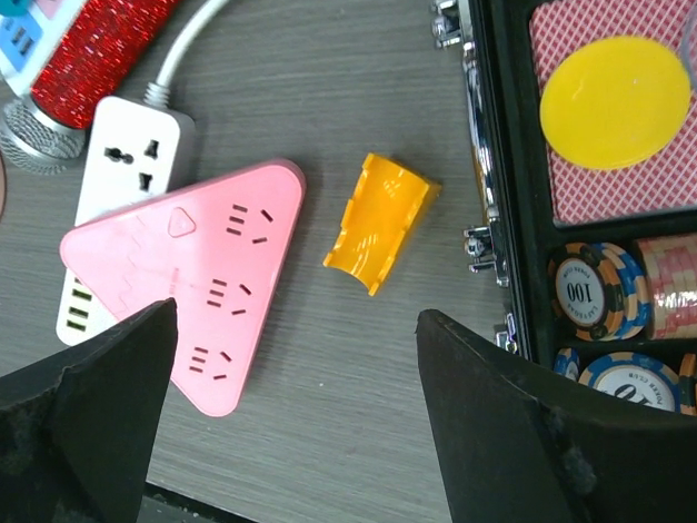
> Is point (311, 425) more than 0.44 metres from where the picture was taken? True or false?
False.
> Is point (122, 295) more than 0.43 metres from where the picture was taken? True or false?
False.
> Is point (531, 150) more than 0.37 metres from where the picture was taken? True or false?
False.
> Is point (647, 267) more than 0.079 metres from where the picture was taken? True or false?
True.
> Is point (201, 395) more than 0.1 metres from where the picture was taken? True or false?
True.
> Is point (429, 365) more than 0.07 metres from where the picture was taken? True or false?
True.
